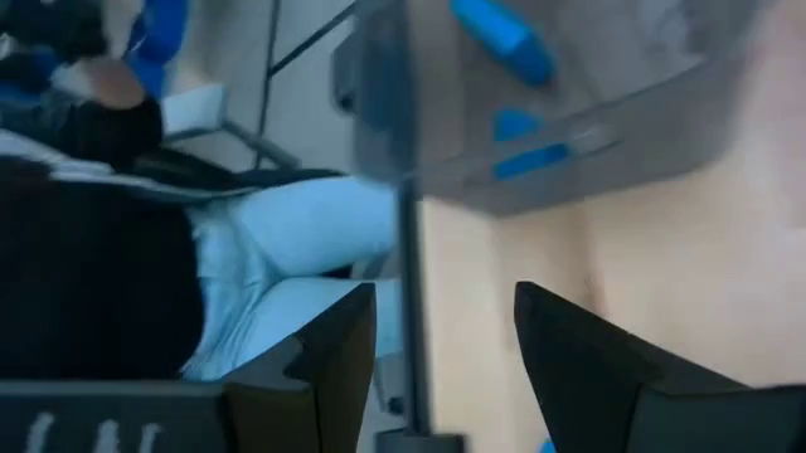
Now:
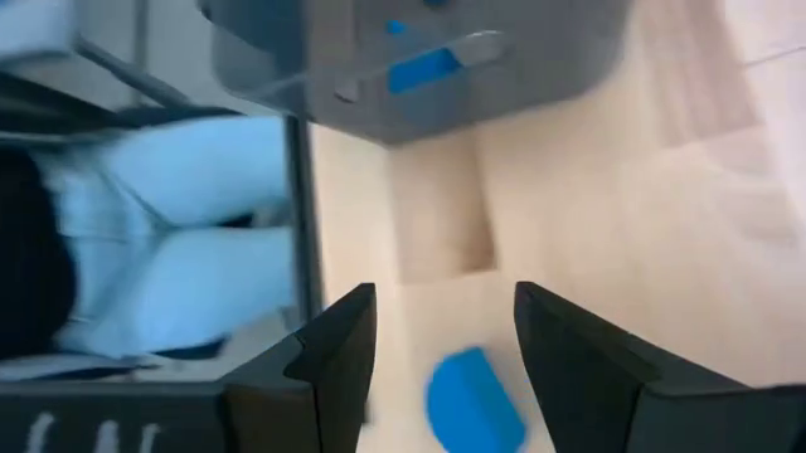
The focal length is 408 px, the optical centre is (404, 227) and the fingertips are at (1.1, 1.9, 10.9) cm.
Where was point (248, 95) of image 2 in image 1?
[381, 179]
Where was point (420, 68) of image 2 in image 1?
[528, 159]
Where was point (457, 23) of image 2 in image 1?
[567, 124]
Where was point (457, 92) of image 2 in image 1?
[566, 174]
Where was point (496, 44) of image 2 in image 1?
[604, 138]
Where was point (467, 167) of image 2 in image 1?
[574, 237]
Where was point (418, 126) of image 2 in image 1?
[527, 201]
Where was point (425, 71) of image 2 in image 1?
[533, 161]
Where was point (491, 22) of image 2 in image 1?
[601, 121]
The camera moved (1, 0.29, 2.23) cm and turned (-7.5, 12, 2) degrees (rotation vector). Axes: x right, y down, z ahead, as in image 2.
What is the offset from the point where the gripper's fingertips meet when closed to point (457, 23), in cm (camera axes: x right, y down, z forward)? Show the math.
Match in image 1: (567, 124)
Lens distortion: small
Without the rotation = (567, 124) rotated by (7.5, -12, -2) degrees = (474, 69)
Parallax in y = 69 - 23 = 46 px
Pixels from centre = 69 - 227 = -158 px
Depth = (focal length * move down - pixels from centre * move ahead) / parallax = (408 * 0.29 - (-158) * 2.23) / 46 = (118.32 - (-352.34)) / 46 = 470.66 / 46 = 10.2 cm
Right of the camera = (x - centre x) * depth / focal length = (457 - 404) * 10.2 / 408 = 1.3 cm
Down from the camera = (y - centre y) * depth / focal length = (23 - 227) * 10.2 / 408 = -5.1 cm
Offset = (right, down, depth) - fingertips = (1.3, -5.1, 10.2) - (1.1, 1.9, 10.9) = (0.2, -7.0, -0.7) cm
Between the fingers? no
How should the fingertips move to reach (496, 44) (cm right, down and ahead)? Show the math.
Match in image 1: (604, 138)
Lens distortion: small
Without the rotation = (604, 138) rotated by (7.5, -12, -2) degrees = (508, 84)
Parallax in y = 84 - 44 = 40 px
Pixels from centre = 84 - 227 = -143 px
Depth = (focal length * move down - pixels from centre * move ahead) / parallax = (408 * 0.29 - (-143) * 2.23) / 40 = (118.32 - (-318.89)) / 40 = 437.21 / 40 = 10.9 cm
Right of the camera = (x - centre x) * depth / focal length = (496 - 404) * 10.9 / 408 = 2.5 cm
Down from the camera = (y - centre y) * depth / focal length = (44 - 227) * 10.9 / 408 = -4.9 cm
Offset = (right, down, depth) - fingertips = (2.5, -4.9, 10.9) - (1.1, 1.9, 10.9) = (1.4, -6.8, 0.0) cm
Between the fingers? no
